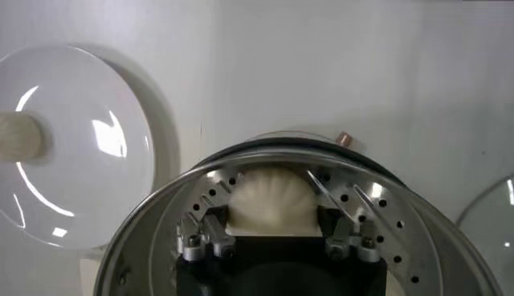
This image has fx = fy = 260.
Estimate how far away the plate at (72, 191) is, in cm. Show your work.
Real size ≈ 31.3 cm
Edges: (77, 48), (77, 248)
Size in pixels = 248 − 48 = 200 px
Depth = focal length × real size ÷ size in pixels = 260 × 31.3 ÷ 200 = 40.7 cm
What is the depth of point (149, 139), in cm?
37.8
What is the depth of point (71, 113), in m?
0.417
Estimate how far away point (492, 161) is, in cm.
35.1
